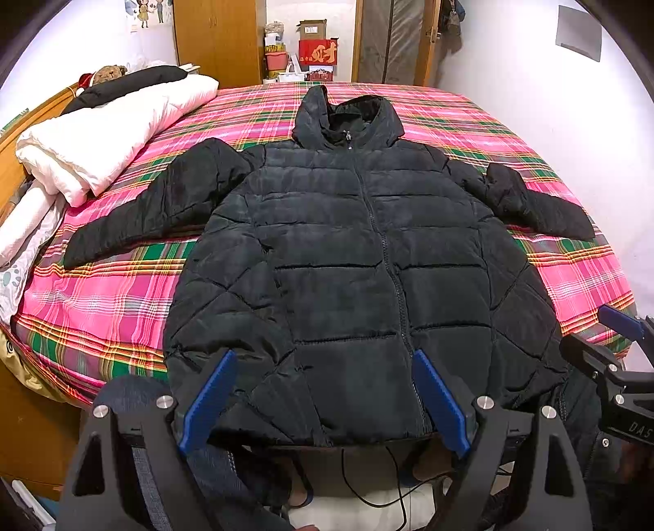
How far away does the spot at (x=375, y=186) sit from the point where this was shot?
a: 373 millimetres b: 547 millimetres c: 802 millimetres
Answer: a: 373 millimetres
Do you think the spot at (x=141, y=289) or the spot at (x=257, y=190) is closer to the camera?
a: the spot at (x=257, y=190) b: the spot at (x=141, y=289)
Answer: b: the spot at (x=141, y=289)
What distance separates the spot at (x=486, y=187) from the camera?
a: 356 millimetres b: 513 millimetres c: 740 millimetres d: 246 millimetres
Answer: a: 356 millimetres
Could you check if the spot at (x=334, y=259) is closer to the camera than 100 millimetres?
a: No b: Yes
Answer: a: No
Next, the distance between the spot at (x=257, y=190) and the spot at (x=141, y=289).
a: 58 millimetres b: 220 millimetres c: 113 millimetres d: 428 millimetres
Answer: b: 220 millimetres
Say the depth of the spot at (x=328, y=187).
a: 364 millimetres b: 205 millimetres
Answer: a: 364 millimetres
